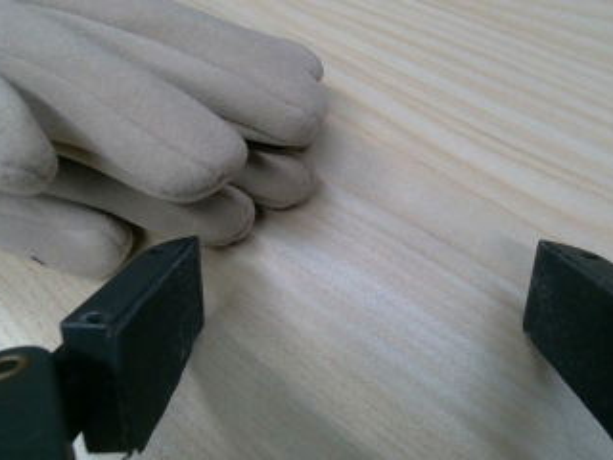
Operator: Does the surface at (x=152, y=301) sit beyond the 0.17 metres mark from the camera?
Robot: no
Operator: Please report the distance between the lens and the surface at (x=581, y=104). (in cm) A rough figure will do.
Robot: 14 centimetres
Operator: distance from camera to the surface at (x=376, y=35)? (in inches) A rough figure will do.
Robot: 6 inches
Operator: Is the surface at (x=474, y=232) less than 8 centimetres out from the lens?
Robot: no
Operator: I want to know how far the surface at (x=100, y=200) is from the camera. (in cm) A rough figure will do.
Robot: 10 centimetres
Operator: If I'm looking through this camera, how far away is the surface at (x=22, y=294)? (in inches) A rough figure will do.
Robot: 4 inches
